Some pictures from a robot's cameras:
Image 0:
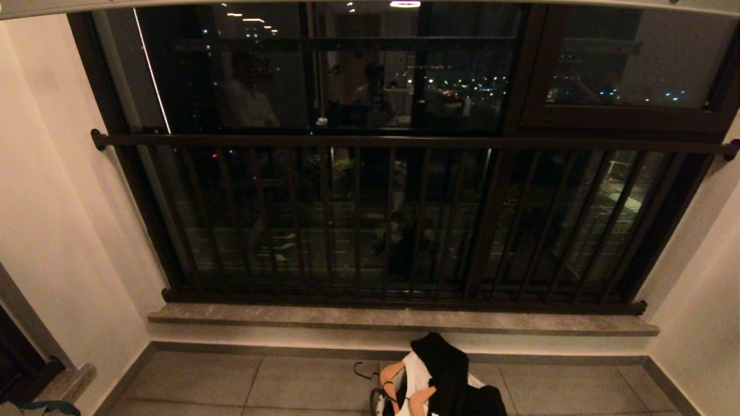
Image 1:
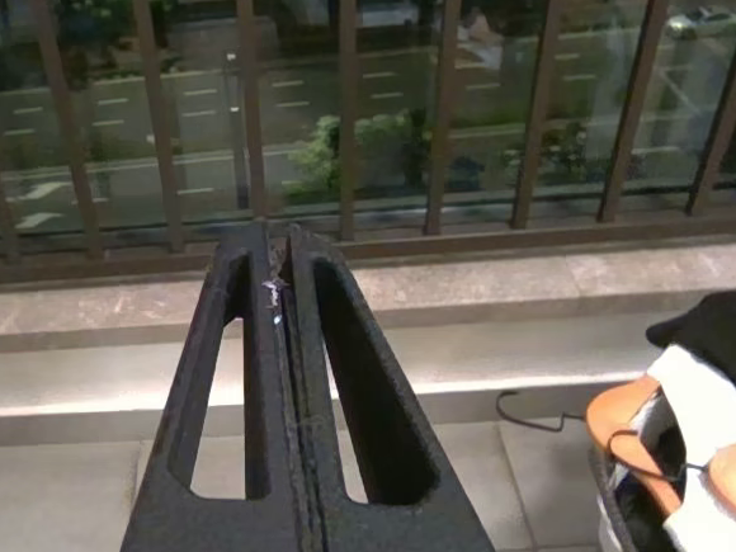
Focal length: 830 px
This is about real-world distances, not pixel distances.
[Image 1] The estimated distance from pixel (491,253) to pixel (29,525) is 81.5 centimeters.
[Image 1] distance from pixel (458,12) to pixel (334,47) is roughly 15.7 centimeters
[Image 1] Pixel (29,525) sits 119.7 centimeters from the camera.
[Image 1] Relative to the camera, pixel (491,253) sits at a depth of 128.3 centimeters.
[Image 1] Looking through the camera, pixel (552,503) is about 128.9 centimeters away.
